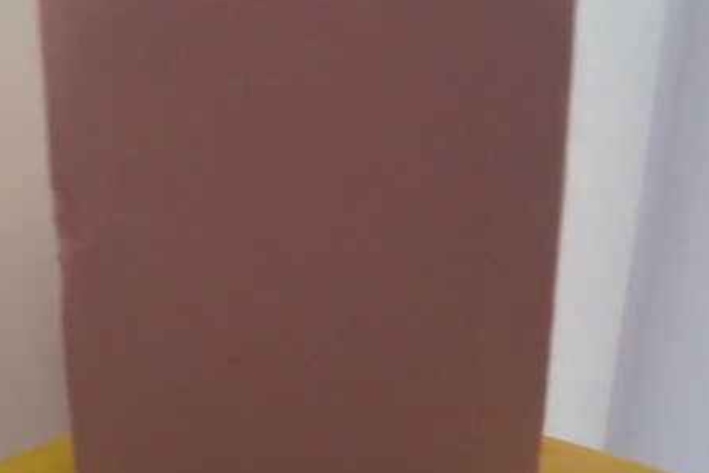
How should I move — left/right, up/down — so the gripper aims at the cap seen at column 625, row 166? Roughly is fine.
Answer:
Not in frame.
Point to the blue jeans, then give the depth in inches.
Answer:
Not in frame.
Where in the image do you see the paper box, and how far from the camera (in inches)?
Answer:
column 305, row 185, 2 inches
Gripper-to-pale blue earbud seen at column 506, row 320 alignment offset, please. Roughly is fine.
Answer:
No pale blue earbud visible.
